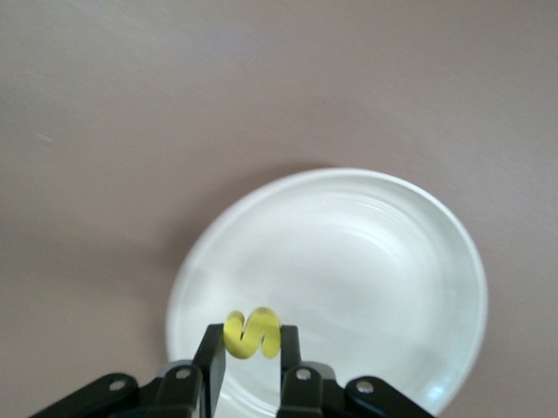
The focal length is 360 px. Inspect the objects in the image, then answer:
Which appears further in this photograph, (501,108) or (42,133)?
(501,108)

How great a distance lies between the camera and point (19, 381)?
0.226 meters

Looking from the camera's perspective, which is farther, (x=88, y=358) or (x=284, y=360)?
(x=88, y=358)

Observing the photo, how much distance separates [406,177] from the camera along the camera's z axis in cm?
23.3

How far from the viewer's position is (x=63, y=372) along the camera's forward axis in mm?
229

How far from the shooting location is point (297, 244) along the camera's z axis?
22.7cm

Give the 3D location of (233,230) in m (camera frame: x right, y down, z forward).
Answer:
(-0.027, 0.013, 0.211)

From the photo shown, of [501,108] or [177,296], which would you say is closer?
[177,296]

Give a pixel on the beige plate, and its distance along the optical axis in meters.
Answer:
(369, 262), 0.236 meters

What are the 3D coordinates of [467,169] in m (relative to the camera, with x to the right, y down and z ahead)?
(0.124, -0.026, 0.238)

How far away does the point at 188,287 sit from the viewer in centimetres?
21.2

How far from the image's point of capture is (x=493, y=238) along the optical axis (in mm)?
250

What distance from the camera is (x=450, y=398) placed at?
0.243m

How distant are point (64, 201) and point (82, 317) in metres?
0.074

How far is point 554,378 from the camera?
10.96 inches

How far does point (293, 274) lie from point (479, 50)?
0.182 meters

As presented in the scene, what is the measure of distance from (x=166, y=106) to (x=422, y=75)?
154 mm

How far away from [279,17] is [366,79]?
0.204 feet
